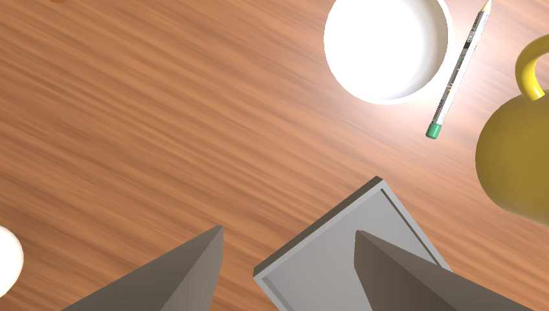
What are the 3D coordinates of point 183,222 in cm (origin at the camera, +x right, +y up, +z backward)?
(-6.6, -4.9, -24.0)

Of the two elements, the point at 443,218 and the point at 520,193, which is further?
the point at 443,218

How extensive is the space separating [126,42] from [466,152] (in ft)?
0.820

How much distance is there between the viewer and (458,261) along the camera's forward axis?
0.804 ft

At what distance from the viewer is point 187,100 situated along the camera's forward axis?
23.1 cm

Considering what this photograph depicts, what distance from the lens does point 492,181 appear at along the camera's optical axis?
22.2cm

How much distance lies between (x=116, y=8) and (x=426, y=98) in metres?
0.222

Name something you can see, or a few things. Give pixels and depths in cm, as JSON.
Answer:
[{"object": "tray", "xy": [333, 253], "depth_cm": 24.0}, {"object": "bowl", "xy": [388, 47], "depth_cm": 22.4}, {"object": "pencil", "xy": [459, 71], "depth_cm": 22.3}]

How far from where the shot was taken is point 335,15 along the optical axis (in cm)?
20.5

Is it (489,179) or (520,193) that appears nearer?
(520,193)

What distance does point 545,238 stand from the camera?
24.4 centimetres

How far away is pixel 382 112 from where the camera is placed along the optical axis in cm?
23.3

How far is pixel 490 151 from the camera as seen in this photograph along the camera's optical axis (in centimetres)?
22.1

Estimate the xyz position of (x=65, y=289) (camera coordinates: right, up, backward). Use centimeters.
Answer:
(-15.5, -9.9, -24.5)

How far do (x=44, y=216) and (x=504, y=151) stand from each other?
31.5cm

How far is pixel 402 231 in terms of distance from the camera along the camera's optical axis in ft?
0.784

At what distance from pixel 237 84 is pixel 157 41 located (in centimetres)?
6.1
